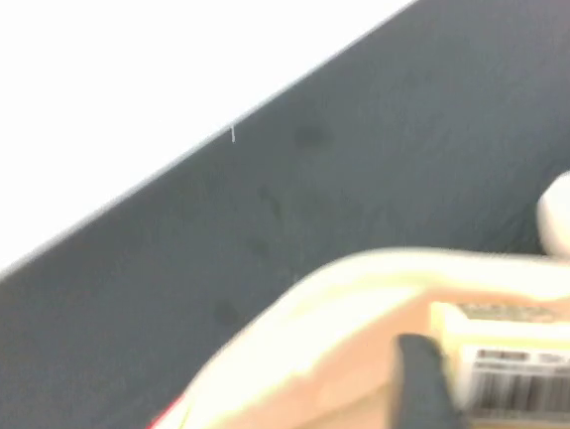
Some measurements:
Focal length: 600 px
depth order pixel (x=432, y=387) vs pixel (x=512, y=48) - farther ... pixel (x=512, y=48)
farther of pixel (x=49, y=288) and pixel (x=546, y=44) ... pixel (x=546, y=44)
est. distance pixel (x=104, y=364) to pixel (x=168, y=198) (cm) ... 9.3
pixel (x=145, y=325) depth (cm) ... 28.6
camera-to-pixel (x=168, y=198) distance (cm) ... 32.1
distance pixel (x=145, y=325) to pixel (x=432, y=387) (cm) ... 21.7
